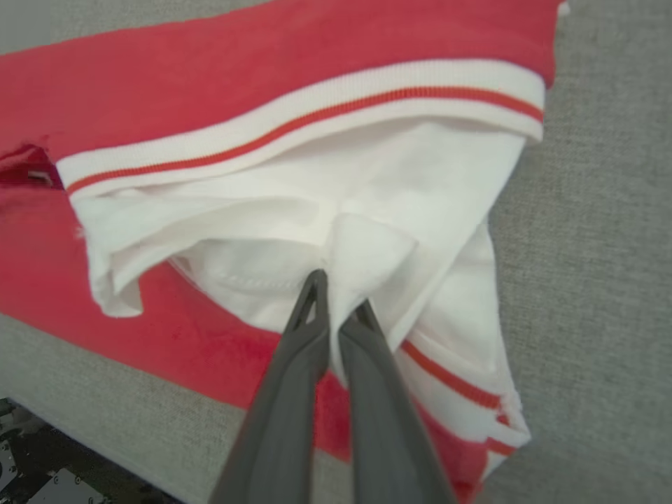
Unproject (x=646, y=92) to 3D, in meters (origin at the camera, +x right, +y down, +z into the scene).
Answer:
(0.100, -0.052, 0.112)

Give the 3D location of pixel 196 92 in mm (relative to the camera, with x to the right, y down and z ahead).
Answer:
(-54, -62, 131)

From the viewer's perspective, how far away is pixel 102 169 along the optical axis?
11.6 centimetres

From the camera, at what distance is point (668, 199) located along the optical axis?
10.4 cm

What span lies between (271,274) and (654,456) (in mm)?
117

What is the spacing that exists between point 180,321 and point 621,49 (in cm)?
18.6

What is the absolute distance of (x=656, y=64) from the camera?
113 mm

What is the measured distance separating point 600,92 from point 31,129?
0.231 metres

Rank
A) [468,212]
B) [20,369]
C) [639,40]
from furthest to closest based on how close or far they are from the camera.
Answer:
[20,369]
[639,40]
[468,212]

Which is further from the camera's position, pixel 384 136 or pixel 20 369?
pixel 20 369

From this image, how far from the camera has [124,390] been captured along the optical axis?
0.145 meters

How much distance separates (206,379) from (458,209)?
105 millimetres

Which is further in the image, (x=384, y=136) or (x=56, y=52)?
(x=56, y=52)

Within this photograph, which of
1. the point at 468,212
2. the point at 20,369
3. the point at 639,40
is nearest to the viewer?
the point at 468,212

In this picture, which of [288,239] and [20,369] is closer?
[288,239]

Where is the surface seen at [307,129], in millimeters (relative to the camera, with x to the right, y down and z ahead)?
(-9, -38, 105)

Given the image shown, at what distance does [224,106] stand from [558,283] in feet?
0.409

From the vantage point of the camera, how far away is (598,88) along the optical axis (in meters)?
0.115

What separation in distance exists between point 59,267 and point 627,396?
0.219 m

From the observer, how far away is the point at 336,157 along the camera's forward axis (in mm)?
107

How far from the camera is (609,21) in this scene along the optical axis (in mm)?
120

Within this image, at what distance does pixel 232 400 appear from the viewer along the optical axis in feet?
0.404

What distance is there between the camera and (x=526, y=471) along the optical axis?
0.101 meters
